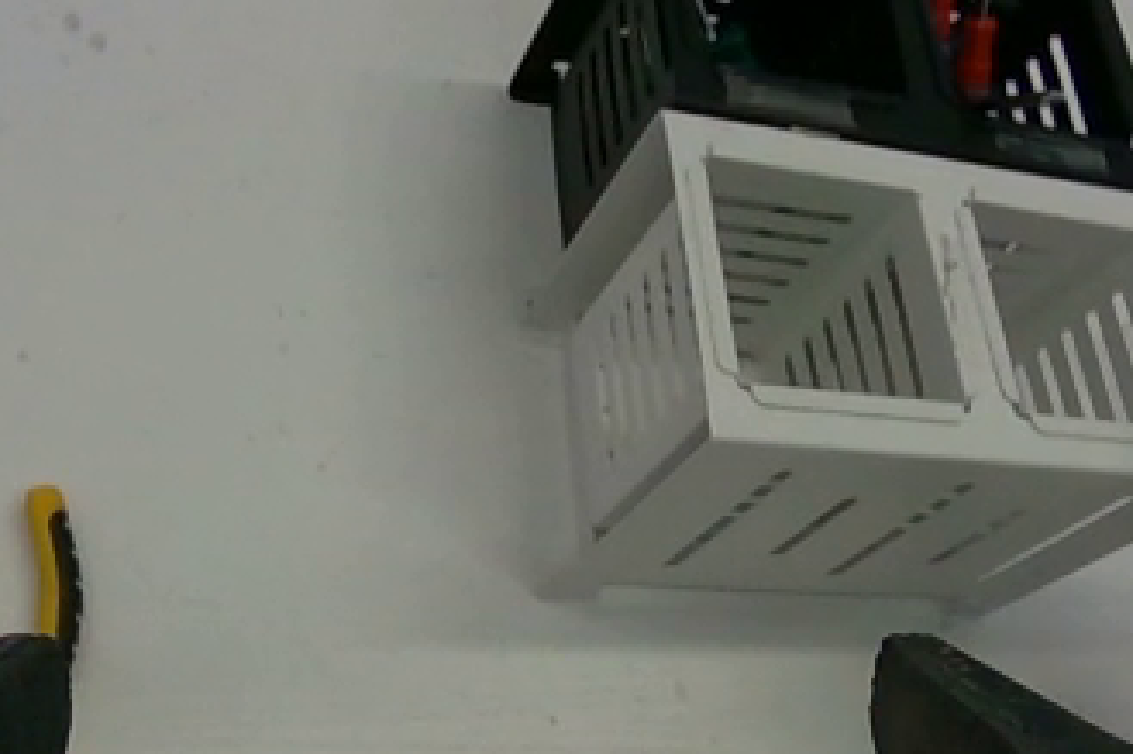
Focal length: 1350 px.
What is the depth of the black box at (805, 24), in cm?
48.5
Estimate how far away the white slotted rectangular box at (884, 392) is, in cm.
45.1
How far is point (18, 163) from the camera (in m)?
0.45
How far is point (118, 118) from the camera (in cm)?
47.3
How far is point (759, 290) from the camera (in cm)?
44.5
